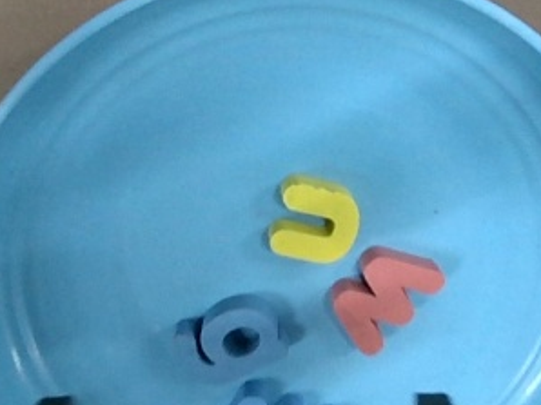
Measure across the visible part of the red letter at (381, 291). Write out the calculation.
Real size ≈ 3.2 cm
Opposite edges: (345, 331), (416, 256)
Apparent size = sqrt((416 - 345)^2 + (331 - 256)^2) = 103 px
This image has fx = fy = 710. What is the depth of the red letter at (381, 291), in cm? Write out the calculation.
Depth = focal length * real size / apparent size = 710 * 3.2 / 103 = 22.1 cm
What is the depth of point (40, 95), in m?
0.176
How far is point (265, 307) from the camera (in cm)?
21.8
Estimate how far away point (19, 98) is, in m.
0.171
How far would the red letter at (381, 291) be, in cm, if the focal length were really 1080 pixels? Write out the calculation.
Depth = focal length * real size / apparent size = 1080 * 3.2 / 103 = 33.6 cm
